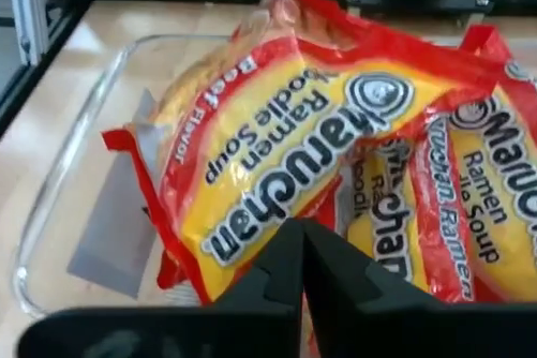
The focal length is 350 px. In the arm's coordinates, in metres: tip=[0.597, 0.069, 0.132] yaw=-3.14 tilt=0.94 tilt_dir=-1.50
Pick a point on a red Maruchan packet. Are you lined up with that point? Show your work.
Red Maruchan packet: pixel (319, 79)
Going straight down, the gripper lands at: (302, 318)
Error right in the image ~ 0.009 m
Error up in the image ~ 0.057 m
Image right, in the arm's axes = (cos(yaw), sin(yaw)) = (cos(-3.14), sin(-3.14)) = (-1.000, -0.002)
Image up, in the arm's axes = (-sin(yaw), cos(yaw)) = (0.002, -1.000)
Move = error right * image right + error up * image up = 0.009 * (-1.000, -0.002) + 0.057 * (0.002, -1.000) = (-0.009, -0.057) m
Target = tip + move = (0.597, 0.069) + (-0.009, -0.057) = (0.588, 0.012) m
Distance to move = sqrt((-0.009)**2 + (-0.057)**2) = 0.058 m
Lined up (within 0.02 m)? 0.058 >= 0.02, so no
